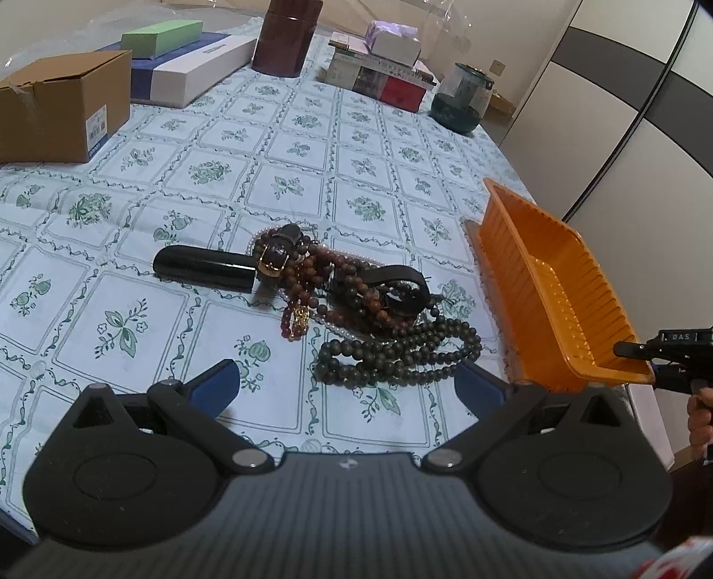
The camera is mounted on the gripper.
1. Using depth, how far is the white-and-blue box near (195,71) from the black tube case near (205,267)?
0.35 m
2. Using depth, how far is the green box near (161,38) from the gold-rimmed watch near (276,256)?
0.46 m
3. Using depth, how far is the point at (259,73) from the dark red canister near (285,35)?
0.10 m
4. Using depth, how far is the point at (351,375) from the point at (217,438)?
0.14 m
